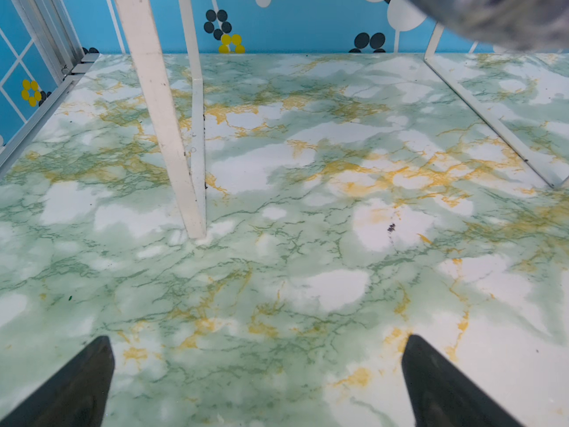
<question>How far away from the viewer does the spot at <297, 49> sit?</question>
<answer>408 millimeters</answer>
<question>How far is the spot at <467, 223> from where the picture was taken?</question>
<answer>231 millimeters</answer>
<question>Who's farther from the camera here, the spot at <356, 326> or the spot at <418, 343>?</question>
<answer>the spot at <356, 326></answer>
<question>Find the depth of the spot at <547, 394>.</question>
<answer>171 millimeters</answer>
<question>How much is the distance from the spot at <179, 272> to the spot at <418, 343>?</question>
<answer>145 millimeters</answer>
